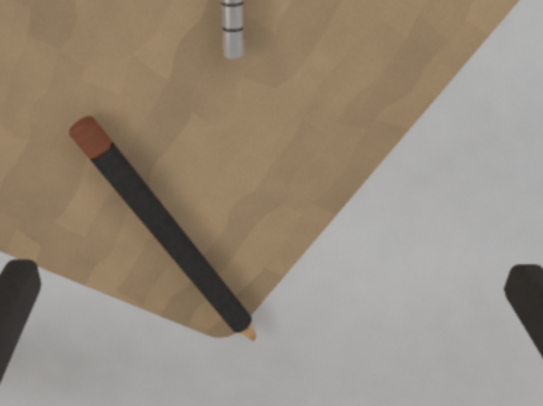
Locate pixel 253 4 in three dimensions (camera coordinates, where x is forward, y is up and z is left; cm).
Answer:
(15.5, 6.1, 0.5)

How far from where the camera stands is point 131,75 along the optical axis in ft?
0.548

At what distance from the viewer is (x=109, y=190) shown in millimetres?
194

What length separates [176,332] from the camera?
243mm

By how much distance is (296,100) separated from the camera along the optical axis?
0.175 metres

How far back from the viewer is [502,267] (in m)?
0.223

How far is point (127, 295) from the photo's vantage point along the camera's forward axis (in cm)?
22.7

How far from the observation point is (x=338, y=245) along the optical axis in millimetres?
214

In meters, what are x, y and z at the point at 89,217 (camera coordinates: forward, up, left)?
(0.201, -0.006, 0.072)

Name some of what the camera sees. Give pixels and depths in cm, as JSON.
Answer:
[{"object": "pen", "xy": [161, 224], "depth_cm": 19.2}]

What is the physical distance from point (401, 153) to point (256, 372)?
0.134 m

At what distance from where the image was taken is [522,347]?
25.2 centimetres
